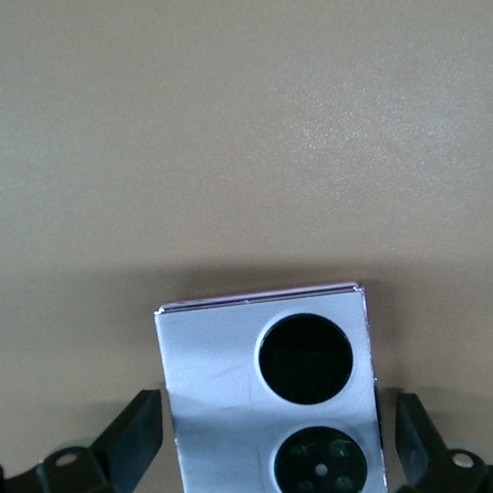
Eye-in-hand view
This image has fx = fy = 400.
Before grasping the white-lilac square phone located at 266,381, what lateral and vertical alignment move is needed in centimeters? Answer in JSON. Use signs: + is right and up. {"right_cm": 0, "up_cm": 2}
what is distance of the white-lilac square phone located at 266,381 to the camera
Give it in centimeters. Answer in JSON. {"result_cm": 13}
